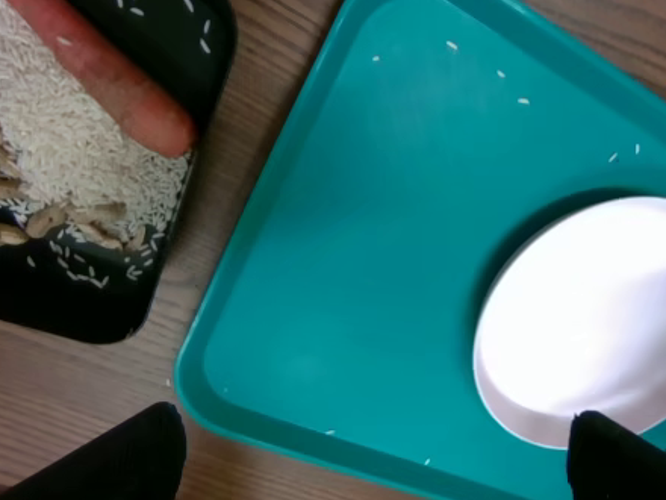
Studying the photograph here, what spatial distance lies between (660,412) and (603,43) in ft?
0.884

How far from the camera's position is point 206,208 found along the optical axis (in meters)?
0.282

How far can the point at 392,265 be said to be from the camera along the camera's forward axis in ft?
0.990

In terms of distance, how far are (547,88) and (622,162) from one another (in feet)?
0.231

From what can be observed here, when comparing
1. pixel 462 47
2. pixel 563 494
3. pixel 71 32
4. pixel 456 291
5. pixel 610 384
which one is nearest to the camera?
pixel 71 32

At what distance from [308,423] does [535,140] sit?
0.236m

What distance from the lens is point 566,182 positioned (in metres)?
0.288

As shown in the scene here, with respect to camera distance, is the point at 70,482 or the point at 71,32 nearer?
the point at 70,482

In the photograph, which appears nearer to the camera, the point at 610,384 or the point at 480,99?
the point at 480,99

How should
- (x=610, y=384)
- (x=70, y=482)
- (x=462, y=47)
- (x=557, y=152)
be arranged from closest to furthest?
(x=70, y=482), (x=462, y=47), (x=557, y=152), (x=610, y=384)

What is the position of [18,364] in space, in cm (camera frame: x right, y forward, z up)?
(-18.6, 30.8, -6.8)

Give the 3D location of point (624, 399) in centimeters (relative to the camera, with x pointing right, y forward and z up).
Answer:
(22.0, 34.9, -11.2)

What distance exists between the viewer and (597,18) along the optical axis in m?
0.258

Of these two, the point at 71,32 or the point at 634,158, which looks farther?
the point at 634,158

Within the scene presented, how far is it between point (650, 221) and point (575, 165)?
6.7 centimetres

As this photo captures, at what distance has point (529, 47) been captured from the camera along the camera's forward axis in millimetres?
256

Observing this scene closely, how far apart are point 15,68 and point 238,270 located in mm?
142

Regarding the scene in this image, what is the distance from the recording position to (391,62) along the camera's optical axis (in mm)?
260

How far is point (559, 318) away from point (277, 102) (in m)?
0.228

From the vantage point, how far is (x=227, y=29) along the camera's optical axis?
0.247 m

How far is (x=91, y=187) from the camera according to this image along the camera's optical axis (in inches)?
10.40

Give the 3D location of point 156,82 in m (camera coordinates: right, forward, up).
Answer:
(-0.087, 0.255, 0.084)

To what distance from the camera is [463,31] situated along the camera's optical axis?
25.5 centimetres
